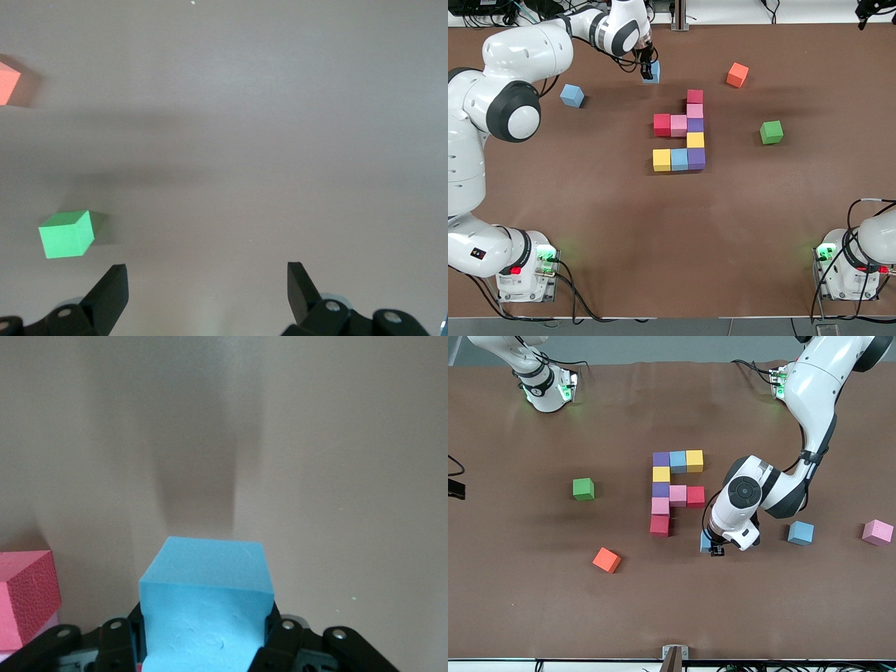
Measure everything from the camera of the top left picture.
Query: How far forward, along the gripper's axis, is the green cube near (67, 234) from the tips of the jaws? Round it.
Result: Still 29 centimeters.
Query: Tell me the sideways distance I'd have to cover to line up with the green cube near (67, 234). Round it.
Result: Probably 26 centimeters to the left.
